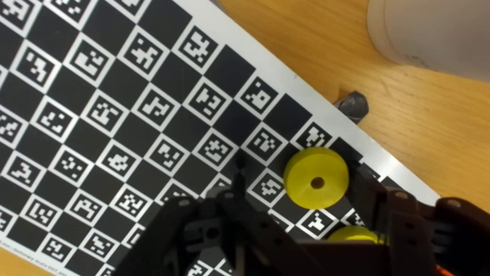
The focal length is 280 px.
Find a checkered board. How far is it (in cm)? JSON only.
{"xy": [145, 90], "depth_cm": 15.1}
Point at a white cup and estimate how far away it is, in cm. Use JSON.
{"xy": [429, 33], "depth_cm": 10.8}
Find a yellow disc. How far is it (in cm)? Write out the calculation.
Position in the image: (315, 171)
Endpoints: (283, 181), (348, 175)
Apparent span = √((348 - 283)² + (181 - 175)²) = 65 px
True span ≈ 3.6 cm
Distance = focal length · true span / apparent span = 280 · 3.6 / 65 = 15.5 cm
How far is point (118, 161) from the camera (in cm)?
16.4
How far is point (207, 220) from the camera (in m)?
0.113
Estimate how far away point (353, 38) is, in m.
0.163
